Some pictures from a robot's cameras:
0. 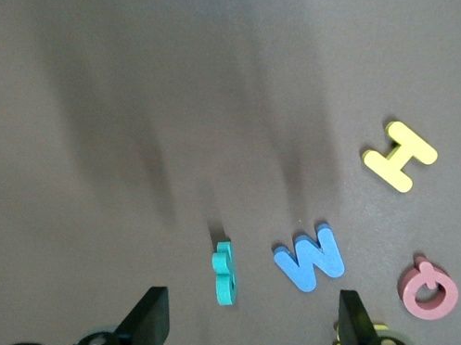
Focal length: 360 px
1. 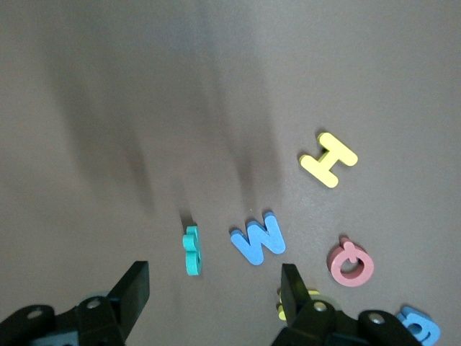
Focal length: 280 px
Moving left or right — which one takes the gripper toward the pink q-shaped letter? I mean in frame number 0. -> Right.
